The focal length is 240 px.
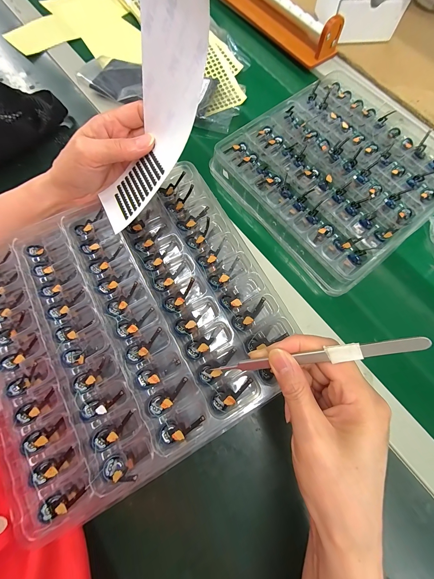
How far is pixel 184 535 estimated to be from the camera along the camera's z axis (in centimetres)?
24.8

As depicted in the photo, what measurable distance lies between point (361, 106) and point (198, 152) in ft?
0.872

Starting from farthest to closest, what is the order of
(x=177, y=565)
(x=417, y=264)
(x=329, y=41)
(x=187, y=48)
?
(x=329, y=41) > (x=417, y=264) > (x=177, y=565) > (x=187, y=48)

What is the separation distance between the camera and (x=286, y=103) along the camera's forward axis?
0.338 meters

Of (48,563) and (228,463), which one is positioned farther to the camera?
(228,463)

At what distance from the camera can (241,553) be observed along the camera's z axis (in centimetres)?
24.1

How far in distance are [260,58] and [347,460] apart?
0.698 metres

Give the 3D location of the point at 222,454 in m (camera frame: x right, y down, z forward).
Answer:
(0.008, 0.173, 0.260)

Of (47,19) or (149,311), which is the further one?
(47,19)

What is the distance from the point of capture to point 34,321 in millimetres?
230

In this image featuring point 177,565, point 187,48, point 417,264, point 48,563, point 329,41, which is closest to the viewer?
point 187,48

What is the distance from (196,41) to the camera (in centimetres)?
14.5

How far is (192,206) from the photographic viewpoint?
25.8 centimetres

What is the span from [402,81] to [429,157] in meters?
0.182

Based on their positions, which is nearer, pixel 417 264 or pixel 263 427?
pixel 263 427

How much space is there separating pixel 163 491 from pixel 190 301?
0.658 ft

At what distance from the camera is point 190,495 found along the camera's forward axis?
255 mm

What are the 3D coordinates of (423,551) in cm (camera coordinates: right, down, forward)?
(20.0, 25.1, 22.8)

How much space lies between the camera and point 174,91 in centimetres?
18.0

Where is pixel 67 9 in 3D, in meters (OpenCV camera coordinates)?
(-0.293, -0.554, 0.465)

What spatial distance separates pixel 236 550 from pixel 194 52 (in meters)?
0.421

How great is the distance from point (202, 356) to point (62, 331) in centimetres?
13.3

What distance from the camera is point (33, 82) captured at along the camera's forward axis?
409mm
